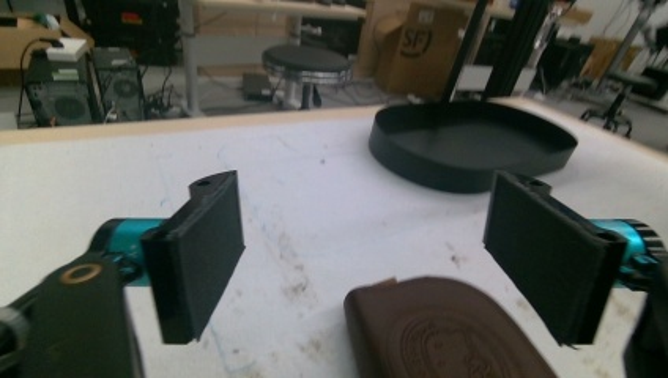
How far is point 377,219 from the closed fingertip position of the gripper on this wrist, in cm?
16.8

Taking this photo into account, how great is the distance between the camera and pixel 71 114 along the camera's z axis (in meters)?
1.171

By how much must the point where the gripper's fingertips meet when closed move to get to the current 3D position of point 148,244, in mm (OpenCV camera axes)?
(-44, 3, -50)

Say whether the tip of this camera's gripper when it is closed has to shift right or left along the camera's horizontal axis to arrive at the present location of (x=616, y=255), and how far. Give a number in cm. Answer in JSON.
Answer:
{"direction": "right", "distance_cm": 4.4}

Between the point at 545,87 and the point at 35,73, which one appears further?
the point at 545,87

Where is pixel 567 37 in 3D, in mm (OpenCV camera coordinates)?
(2314, -1507, 3356)

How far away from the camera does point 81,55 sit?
130.2 cm

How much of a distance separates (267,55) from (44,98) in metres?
0.739

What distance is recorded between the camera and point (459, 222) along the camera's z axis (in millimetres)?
292

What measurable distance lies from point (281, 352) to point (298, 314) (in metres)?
0.024

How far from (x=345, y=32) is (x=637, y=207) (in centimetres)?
280.4

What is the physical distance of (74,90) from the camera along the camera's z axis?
1.149 metres

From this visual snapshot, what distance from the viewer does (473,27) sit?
0.401 metres

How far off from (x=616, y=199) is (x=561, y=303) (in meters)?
0.404

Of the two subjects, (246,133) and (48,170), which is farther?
(246,133)

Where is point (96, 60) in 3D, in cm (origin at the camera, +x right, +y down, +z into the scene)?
(-94.2, -51.0, 134.6)

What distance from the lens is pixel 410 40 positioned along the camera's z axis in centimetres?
252.5

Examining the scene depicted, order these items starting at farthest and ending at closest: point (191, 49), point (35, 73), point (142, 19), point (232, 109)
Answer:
point (142, 19) > point (232, 109) > point (191, 49) > point (35, 73)

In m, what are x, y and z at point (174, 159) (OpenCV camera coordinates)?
(-0.143, -0.026, 0.305)

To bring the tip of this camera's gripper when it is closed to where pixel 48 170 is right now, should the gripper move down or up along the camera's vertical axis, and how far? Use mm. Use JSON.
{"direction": "up", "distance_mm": 22}

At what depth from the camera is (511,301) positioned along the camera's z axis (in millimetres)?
227

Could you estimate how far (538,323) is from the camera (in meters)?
0.215

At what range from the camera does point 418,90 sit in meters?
2.754

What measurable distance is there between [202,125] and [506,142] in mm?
395

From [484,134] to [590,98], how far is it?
12.742 ft

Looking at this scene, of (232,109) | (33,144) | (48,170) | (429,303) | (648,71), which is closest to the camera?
(429,303)
